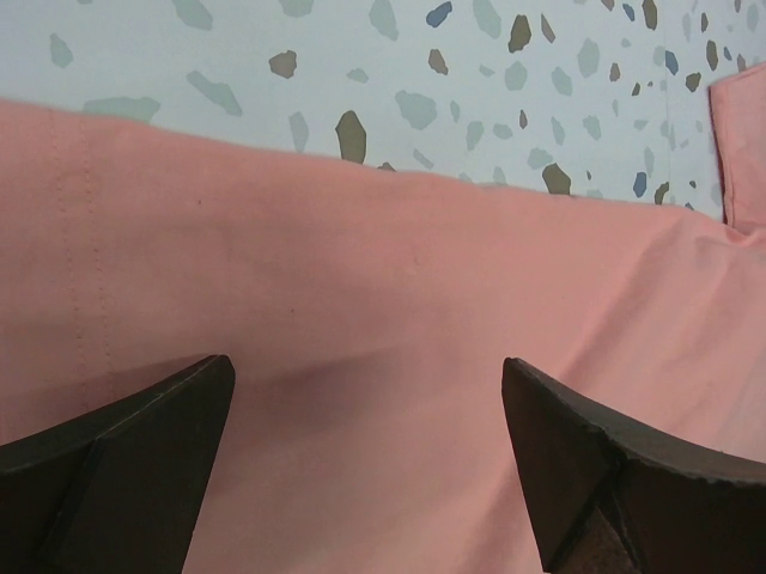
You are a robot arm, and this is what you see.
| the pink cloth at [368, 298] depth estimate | 18 centimetres |
